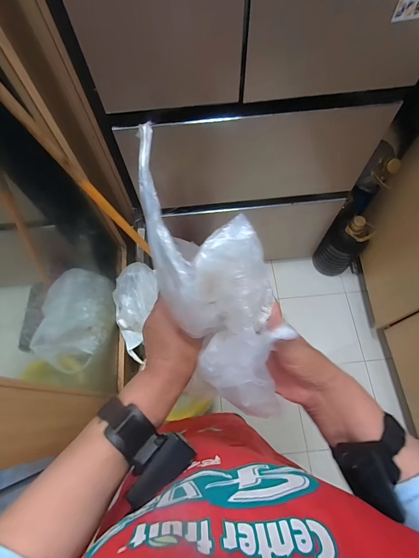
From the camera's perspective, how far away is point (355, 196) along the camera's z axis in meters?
1.20

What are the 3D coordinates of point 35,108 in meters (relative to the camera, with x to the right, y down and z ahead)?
(-0.374, -0.366, 0.655)

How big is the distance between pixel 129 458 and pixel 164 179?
108.2 cm

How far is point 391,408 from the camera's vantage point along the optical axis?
3.850 feet

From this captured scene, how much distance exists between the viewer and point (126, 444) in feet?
0.94

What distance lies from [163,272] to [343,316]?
1.20m

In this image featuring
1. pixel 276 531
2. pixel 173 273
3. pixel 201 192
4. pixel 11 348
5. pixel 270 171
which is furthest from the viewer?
pixel 11 348

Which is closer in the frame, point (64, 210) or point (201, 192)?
point (64, 210)

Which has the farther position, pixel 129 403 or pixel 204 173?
pixel 204 173

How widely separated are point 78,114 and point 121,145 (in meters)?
0.27

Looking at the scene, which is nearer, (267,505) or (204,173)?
(267,505)

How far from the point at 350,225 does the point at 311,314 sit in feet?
1.41

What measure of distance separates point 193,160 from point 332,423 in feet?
3.51

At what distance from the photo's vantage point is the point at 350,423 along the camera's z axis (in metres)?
0.30

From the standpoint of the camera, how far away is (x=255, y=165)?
110.2cm

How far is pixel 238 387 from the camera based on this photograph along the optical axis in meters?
0.29

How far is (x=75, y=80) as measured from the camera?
0.79 metres

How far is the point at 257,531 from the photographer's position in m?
0.19

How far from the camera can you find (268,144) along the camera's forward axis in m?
1.05

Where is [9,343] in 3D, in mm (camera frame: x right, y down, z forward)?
(-926, 300, 1411)

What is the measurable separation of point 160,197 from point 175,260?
3.304 ft

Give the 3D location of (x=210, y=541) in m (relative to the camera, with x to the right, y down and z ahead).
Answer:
(0.001, 0.156, 0.181)

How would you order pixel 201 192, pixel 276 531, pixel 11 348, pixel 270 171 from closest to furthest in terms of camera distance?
1. pixel 276 531
2. pixel 270 171
3. pixel 201 192
4. pixel 11 348
